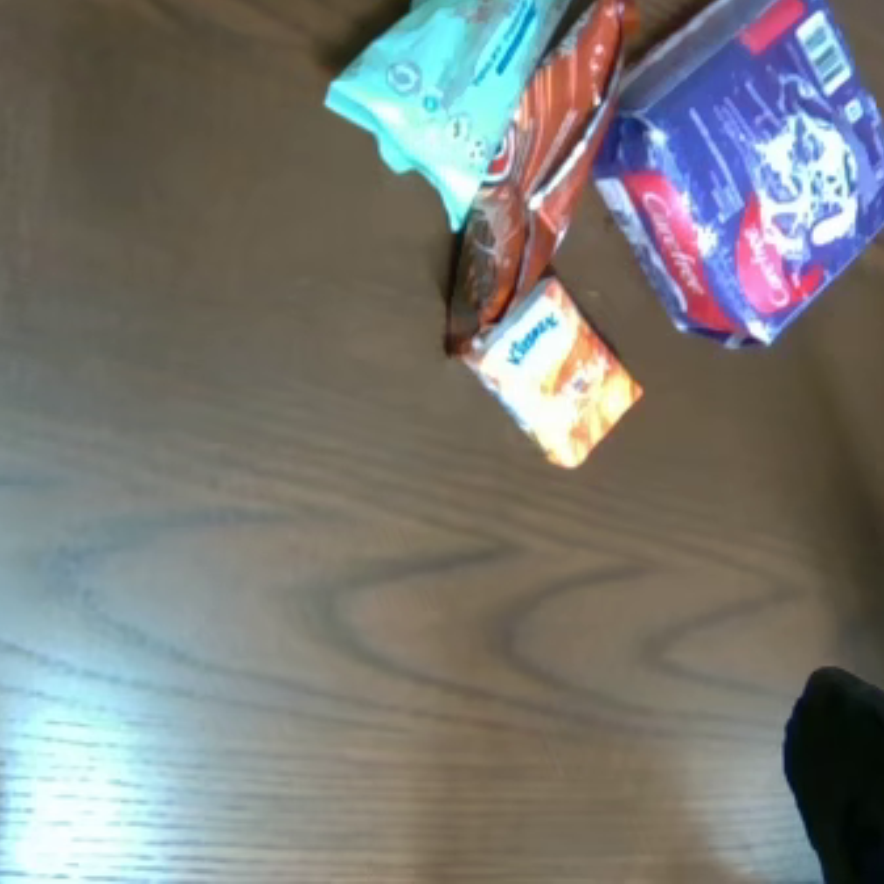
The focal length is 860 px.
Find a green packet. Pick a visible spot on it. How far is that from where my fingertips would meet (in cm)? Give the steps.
Where the fingertips would meet: at (370, 715), depth ≈ 9.5 cm
Green packet: at (434, 82), depth ≈ 33.1 cm
Ahead = object depth - fingertip depth = 33.1 - 9.5 = 23.6 cm
Right of the fingertips ≈ 2.2 cm
Down from the fingertips ≈ -16.3 cm
Straight-line distance = sqrt(ahead^2 + right^2 + down^2) = sqrt(23.6^2 + 2.2^2 + (-16.3)^2) = 28.8 cm
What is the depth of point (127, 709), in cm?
35.7
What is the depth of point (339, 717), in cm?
39.4
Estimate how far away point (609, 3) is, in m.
0.350
